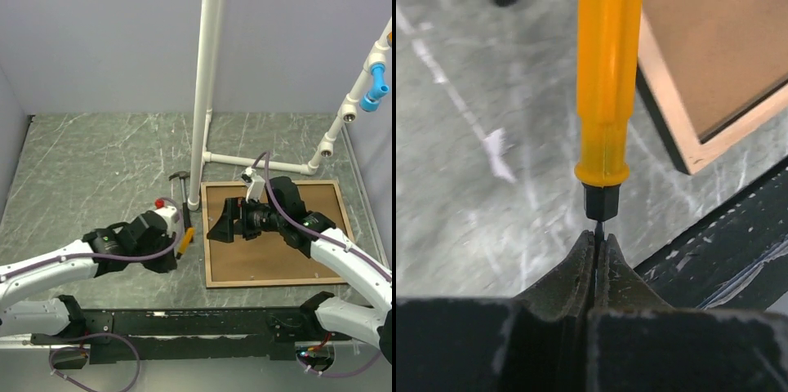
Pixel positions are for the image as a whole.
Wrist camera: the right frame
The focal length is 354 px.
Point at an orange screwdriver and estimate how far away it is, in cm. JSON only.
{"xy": [606, 82], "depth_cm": 10.2}
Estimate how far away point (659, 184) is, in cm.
24.9
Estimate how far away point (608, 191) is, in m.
0.120
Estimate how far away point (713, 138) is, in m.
0.232
